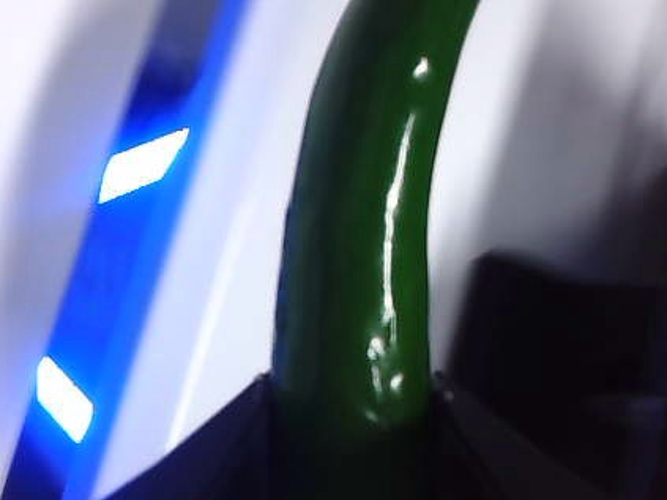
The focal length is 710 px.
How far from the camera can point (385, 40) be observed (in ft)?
0.352

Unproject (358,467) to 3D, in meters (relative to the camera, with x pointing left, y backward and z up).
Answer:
(-0.004, -0.108, -0.033)

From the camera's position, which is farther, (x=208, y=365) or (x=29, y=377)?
(x=208, y=365)

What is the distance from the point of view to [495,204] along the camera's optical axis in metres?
0.305

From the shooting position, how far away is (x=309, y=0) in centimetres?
24.3

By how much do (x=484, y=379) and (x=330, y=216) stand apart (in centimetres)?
20.4

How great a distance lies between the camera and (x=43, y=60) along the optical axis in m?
0.195

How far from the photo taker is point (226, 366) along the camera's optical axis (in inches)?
9.17

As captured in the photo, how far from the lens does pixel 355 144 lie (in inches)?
4.19

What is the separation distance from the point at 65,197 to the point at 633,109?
0.284 metres

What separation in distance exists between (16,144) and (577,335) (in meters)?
0.218

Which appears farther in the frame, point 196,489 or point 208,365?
point 208,365

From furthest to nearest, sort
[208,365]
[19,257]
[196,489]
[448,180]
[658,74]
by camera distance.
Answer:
[658,74]
[448,180]
[208,365]
[19,257]
[196,489]

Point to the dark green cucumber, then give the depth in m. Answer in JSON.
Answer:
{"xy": [355, 268], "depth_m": 0.106}

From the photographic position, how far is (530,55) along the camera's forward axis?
312mm

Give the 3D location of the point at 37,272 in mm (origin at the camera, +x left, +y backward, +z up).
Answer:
(80, -197, -6)

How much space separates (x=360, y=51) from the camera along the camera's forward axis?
10.8 centimetres

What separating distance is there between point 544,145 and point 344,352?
9.57 inches
